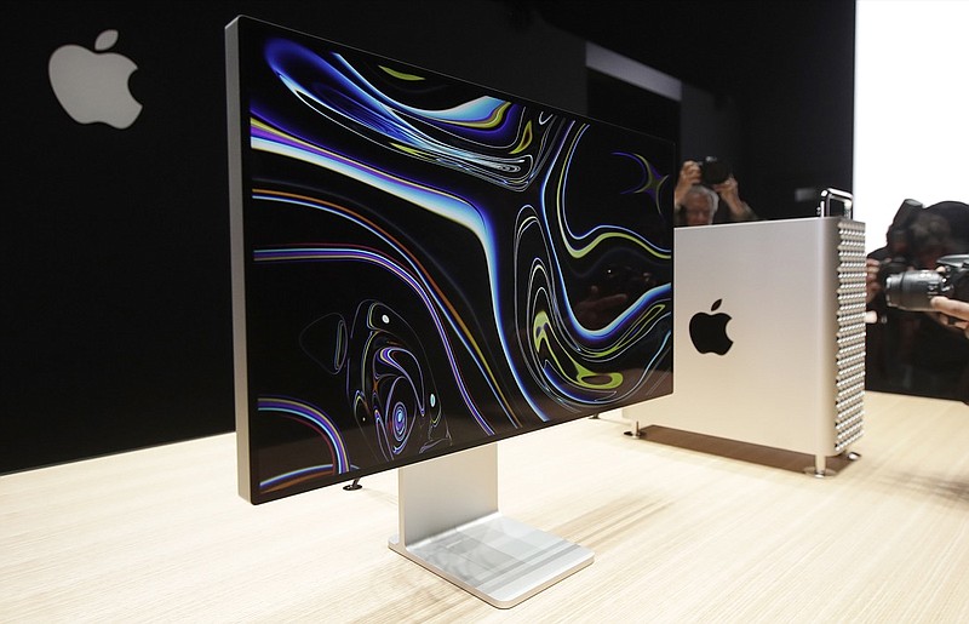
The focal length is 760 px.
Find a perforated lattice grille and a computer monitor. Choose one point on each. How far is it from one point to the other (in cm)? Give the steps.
Perforated lattice grille: pixel (849, 336), depth ≈ 145.8 cm
Computer monitor: pixel (425, 264), depth ≈ 92.8 cm
Difference in the image plane ≈ 77.4 cm
Depth difference = 145.8 − 92.8 = 53.0 cm
Total distance = √(difference in the image plane² + depth difference²) = √(77.4² + 53.0²) = 93.8 cm
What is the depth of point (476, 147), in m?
0.97
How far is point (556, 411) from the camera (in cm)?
108.6
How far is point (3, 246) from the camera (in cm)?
174.9
